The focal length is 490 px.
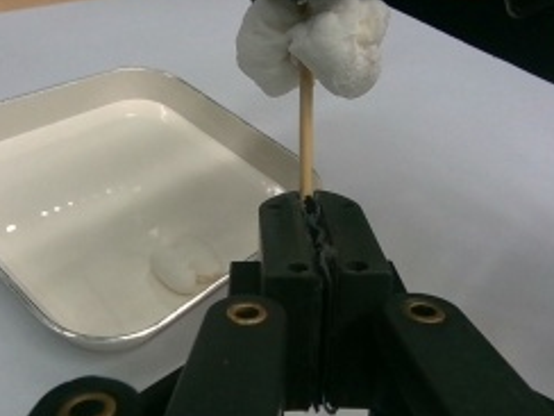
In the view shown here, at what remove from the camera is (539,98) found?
0.442 metres

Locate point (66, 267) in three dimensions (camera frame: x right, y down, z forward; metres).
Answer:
(-0.087, 0.025, 0.200)

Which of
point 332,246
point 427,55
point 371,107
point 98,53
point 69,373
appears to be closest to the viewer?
point 332,246

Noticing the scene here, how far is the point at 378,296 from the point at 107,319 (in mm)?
139

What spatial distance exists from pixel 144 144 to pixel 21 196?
0.072m

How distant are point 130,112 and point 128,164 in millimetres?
48

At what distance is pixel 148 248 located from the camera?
0.711ft

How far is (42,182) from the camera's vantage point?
231 millimetres

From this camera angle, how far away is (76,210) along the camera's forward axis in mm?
223

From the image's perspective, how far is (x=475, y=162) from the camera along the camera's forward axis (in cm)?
33.8

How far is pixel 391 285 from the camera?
0.079 metres

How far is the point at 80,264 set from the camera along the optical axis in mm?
202

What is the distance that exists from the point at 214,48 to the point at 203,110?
0.361 ft

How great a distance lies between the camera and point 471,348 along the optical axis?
2.58 inches

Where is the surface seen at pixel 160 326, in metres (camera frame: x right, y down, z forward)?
(-0.042, 0.042, 0.174)

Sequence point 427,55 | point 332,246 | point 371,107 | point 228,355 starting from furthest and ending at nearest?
1. point 427,55
2. point 371,107
3. point 332,246
4. point 228,355

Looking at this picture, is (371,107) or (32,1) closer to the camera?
(371,107)

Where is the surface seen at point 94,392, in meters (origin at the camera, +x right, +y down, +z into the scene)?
(-0.023, 0.023, 0.059)

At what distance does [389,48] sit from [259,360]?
0.432 metres

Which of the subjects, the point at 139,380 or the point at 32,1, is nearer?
the point at 139,380

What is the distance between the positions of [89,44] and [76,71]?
3.9 cm

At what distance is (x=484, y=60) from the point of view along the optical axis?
0.484 metres

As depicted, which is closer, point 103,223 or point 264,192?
point 103,223
